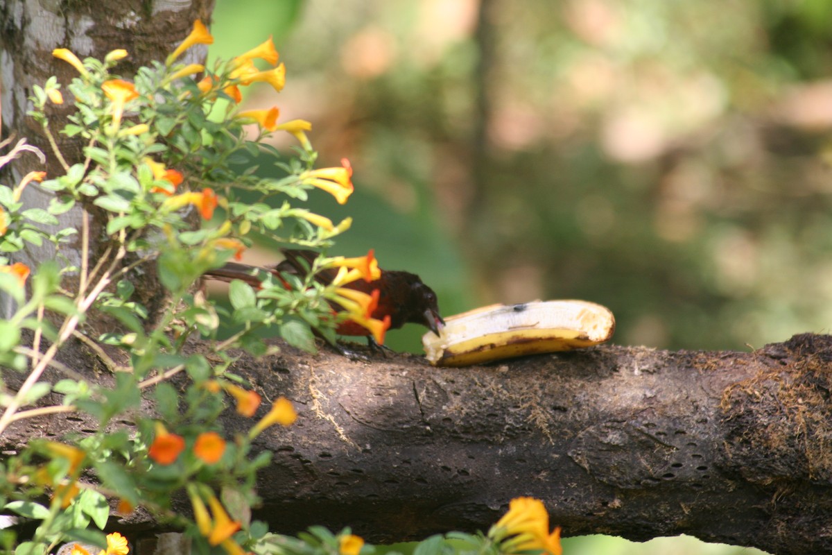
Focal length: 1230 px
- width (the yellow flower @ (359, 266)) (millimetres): 16
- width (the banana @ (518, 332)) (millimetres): 41
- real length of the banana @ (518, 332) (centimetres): 15.6
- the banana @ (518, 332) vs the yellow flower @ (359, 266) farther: banana
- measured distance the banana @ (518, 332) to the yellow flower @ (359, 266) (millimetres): 233
